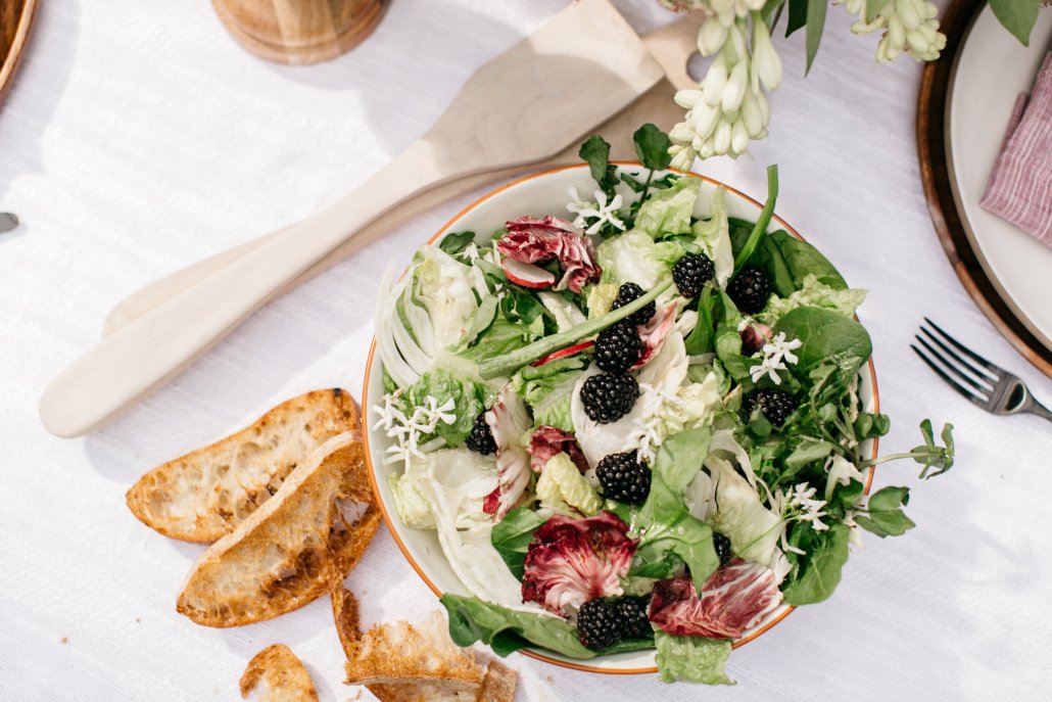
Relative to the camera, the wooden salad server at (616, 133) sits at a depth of 61.6 cm.
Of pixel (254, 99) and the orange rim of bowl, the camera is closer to the orange rim of bowl.
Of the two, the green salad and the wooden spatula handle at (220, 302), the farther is the wooden spatula handle.
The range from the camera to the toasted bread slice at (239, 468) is 62.4 cm.
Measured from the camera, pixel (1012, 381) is 60.5 cm away.
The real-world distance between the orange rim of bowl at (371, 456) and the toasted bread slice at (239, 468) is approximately 11.2 cm.
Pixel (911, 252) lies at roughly 62.0 cm from the camera.
